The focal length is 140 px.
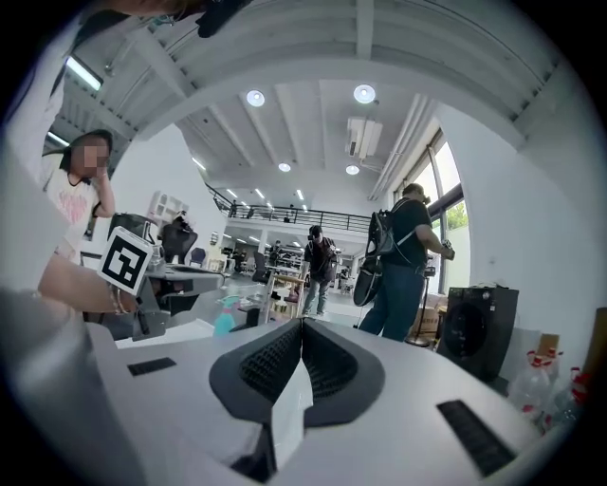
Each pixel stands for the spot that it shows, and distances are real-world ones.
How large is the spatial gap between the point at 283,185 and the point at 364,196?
418.5 cm

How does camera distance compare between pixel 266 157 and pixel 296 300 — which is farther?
pixel 266 157

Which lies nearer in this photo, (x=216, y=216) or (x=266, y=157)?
(x=216, y=216)

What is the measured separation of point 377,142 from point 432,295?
16.083 ft

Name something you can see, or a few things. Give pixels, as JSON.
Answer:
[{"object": "spray bottle", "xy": [224, 320]}]

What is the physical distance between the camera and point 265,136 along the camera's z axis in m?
4.97

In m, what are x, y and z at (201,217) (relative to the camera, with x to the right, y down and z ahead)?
(-3.244, -0.862, 3.923)

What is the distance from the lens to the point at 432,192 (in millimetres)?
2930

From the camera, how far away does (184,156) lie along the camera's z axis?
287.0cm

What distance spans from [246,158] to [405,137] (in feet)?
21.56

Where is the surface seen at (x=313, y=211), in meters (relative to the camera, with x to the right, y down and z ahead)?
(0.463, -1.621, 6.713)

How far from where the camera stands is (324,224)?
21.587 ft

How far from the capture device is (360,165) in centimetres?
533.2

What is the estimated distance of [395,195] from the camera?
17.501ft

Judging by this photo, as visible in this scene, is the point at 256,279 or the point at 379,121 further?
the point at 379,121

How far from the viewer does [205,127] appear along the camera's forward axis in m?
4.42

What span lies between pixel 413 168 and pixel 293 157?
5048mm

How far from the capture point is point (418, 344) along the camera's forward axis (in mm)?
1451
